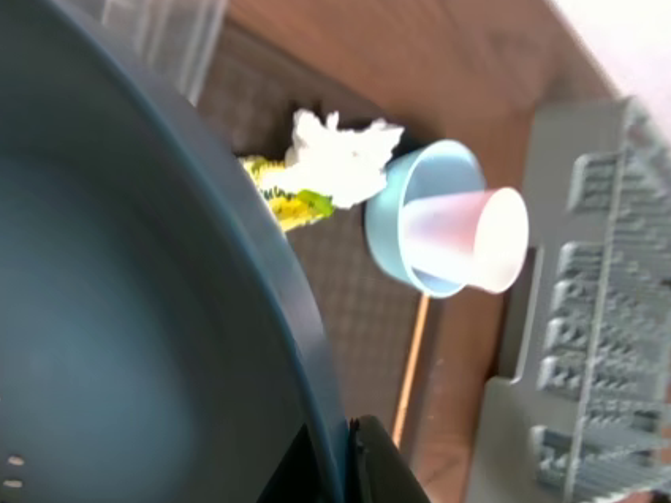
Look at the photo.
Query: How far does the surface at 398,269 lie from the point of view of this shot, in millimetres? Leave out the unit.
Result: 392
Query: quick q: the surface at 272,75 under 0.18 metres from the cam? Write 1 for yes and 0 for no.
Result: 0
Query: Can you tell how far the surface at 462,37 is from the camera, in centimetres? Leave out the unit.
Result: 48.7
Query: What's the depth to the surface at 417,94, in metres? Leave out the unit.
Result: 0.445
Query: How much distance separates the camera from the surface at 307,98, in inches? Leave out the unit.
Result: 14.1
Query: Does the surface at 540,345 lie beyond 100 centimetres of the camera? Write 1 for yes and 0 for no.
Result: 0
